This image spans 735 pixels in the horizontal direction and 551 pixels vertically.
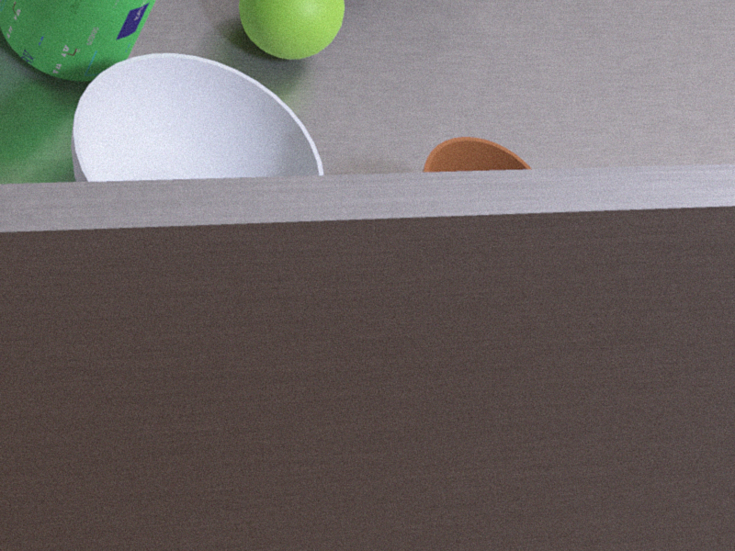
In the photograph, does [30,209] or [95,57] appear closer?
[30,209]

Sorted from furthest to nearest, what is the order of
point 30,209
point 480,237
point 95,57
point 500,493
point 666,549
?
1. point 95,57
2. point 666,549
3. point 500,493
4. point 480,237
5. point 30,209

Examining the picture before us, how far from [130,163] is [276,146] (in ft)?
0.298

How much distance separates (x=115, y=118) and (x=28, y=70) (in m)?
0.073

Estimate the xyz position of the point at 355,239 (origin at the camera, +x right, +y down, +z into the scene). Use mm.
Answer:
(-4, -13, 1046)

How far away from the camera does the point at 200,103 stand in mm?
1817

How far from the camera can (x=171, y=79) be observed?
1805mm

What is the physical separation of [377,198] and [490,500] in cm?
25.8

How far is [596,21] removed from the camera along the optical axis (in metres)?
2.054

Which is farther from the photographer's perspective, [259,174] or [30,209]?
[259,174]

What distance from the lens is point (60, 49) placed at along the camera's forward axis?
1.802 metres

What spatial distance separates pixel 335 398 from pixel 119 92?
0.679m

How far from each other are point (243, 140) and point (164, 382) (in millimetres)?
741

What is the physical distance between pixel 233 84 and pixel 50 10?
0.122 metres

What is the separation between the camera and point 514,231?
107.8 centimetres

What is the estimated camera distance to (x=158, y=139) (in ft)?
5.954

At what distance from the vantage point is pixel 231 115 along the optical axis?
5.969 feet

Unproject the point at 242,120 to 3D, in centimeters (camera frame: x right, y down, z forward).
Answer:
(-7.9, -9.7, 181.9)

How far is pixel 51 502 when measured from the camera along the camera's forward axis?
1142 mm

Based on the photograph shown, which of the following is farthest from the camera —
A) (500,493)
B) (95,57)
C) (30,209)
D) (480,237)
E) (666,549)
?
(95,57)

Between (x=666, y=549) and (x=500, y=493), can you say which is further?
(x=666, y=549)

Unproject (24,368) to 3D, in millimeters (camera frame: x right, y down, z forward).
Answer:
(-124, 34, 1050)

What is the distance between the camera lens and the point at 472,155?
1.829 meters
